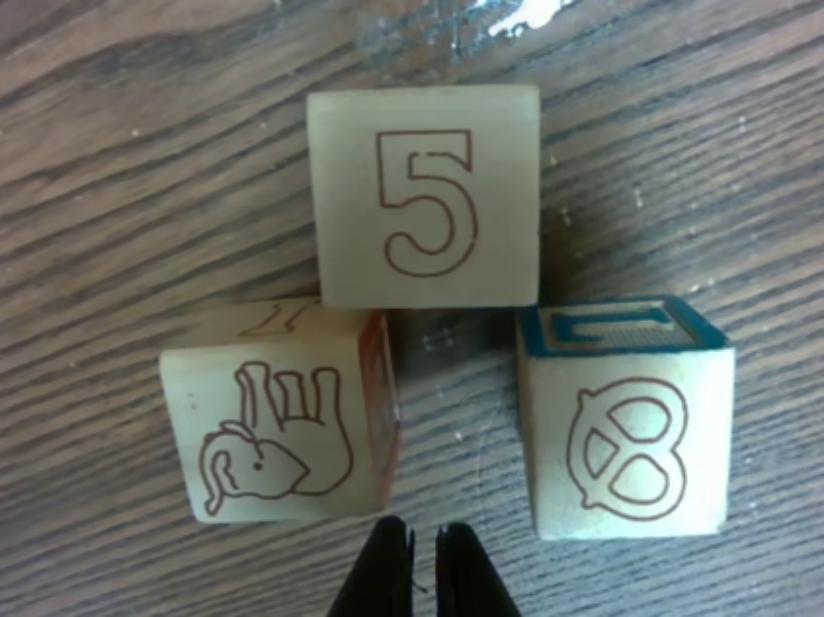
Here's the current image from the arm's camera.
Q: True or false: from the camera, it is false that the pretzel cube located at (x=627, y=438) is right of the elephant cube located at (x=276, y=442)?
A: false
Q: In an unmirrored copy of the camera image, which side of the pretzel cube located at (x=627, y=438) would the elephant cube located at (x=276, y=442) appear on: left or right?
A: left
